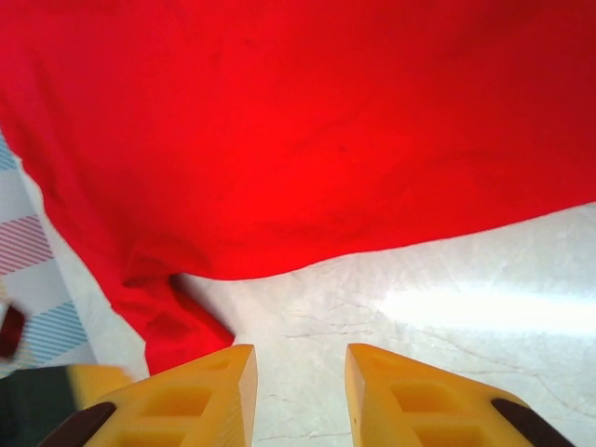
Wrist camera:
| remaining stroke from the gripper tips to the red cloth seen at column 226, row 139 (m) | 0.168 |
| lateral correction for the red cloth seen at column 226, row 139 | left |
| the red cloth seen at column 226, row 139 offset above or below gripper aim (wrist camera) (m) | up by 0.018 |
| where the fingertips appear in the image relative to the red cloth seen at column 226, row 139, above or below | below |
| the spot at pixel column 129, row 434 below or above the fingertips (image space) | below |
